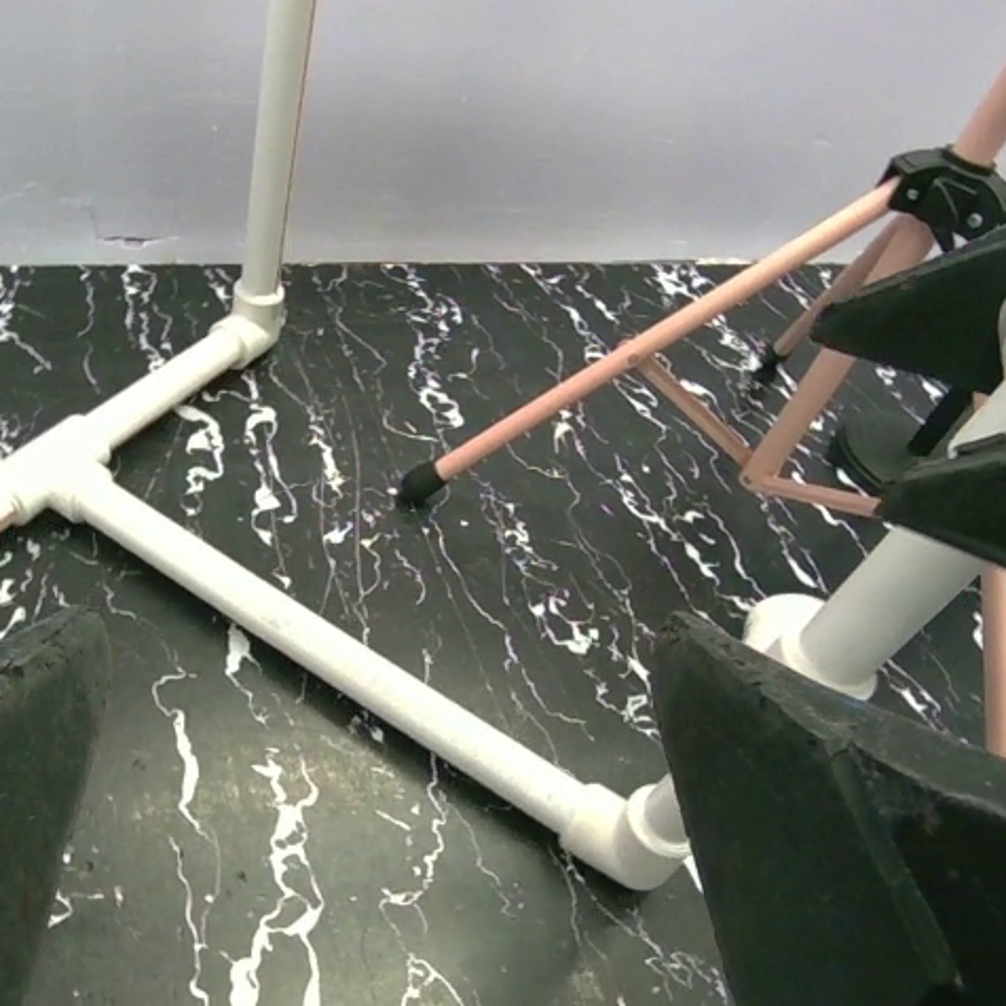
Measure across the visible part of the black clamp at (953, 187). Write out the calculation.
Actual size ≈ 3.5 cm
Edges: (924, 223), (973, 165)
Size in pixels = √((973 - 924)² + (223 - 165)²) = 76 px
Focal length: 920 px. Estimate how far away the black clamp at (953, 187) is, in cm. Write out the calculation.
Distance = focal length · actual size / size in pixels = 920 · 3.5 / 76 = 42.4 cm
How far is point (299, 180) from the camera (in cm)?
71.1
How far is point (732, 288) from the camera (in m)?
0.476
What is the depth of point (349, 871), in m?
0.403
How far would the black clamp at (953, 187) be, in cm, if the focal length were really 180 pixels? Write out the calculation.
Distance = focal length · actual size / size in pixels = 180 · 3.5 / 76 = 8.3 cm
